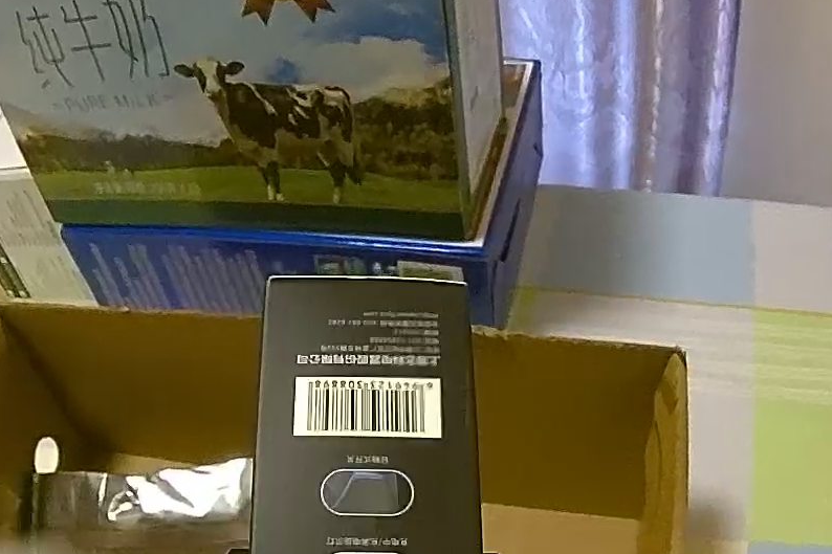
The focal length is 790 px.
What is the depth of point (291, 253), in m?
0.441
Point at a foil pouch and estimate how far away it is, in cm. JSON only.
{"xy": [157, 497], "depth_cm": 37.1}
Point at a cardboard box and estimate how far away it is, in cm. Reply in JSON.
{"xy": [157, 382], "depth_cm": 39.0}
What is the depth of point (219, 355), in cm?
35.9
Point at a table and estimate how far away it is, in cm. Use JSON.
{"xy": [786, 393], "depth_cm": 41.7}
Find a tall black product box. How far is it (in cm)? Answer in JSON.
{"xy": [367, 497], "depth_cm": 13.0}
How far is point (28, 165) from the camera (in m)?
0.447
